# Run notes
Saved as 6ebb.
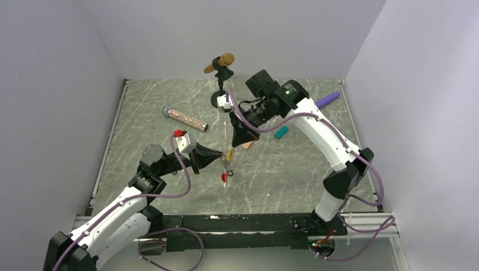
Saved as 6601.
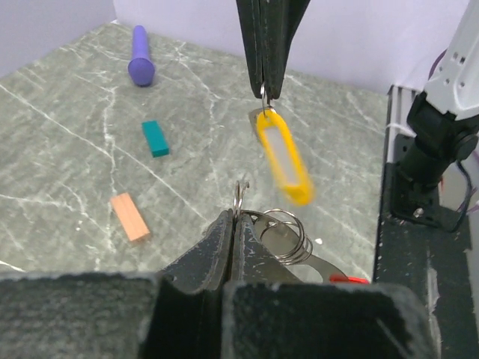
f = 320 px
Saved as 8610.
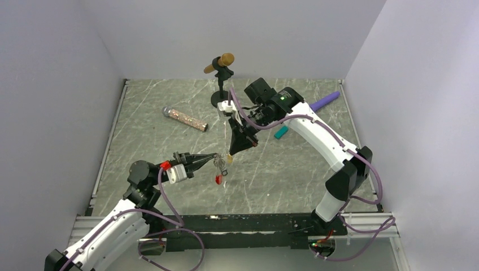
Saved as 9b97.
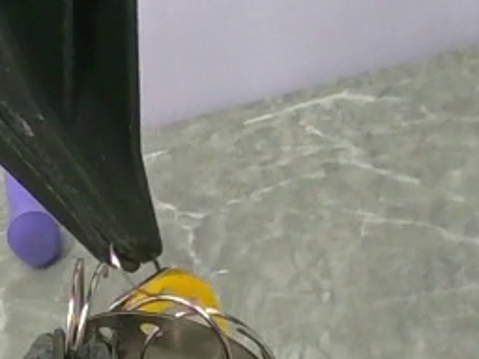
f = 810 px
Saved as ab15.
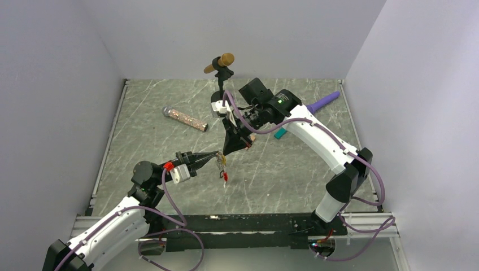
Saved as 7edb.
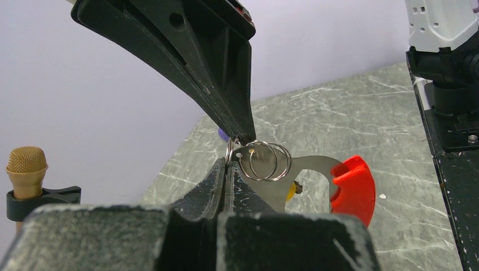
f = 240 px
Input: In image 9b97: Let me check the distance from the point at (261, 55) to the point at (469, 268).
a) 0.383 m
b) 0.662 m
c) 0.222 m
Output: a)
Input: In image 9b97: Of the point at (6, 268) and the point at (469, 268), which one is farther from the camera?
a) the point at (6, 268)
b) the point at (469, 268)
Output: a)
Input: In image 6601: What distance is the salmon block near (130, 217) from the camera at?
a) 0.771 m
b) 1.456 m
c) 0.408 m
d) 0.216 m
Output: c)
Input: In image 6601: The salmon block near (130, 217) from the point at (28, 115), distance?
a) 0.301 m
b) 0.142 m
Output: a)
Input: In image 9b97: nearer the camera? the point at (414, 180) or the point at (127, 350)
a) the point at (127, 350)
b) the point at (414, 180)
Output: a)
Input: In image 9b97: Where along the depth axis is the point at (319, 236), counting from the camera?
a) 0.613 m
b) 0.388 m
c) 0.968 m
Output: a)
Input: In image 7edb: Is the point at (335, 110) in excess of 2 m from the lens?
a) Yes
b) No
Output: b)
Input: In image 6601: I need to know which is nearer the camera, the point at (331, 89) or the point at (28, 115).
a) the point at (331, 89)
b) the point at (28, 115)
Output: b)
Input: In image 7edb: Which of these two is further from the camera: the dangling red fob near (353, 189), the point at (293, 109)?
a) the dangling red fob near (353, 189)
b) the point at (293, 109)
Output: b)
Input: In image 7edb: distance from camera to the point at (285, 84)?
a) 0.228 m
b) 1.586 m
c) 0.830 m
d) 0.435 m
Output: c)
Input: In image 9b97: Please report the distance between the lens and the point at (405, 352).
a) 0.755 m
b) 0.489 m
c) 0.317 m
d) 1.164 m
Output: b)
